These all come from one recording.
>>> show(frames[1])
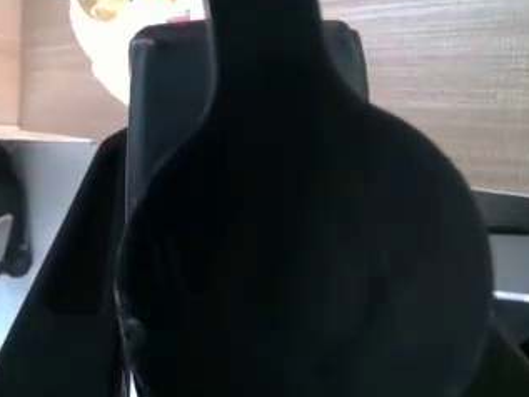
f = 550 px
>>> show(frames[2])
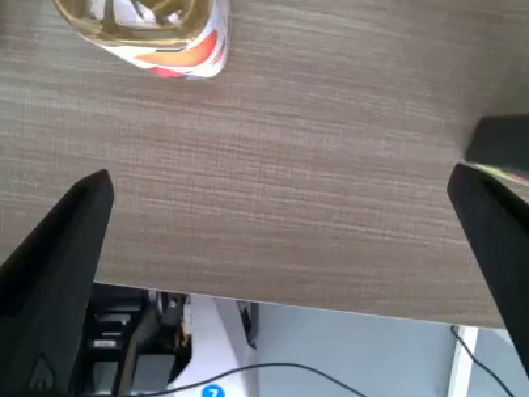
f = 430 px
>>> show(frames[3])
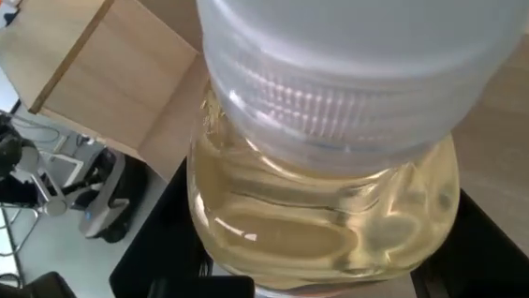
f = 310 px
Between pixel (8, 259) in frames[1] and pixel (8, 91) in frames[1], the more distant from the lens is pixel (8, 259) in frames[1].
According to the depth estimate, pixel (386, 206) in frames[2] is 30.0 centimetres from the camera.
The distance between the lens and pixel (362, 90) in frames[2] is 29.0 centimetres.
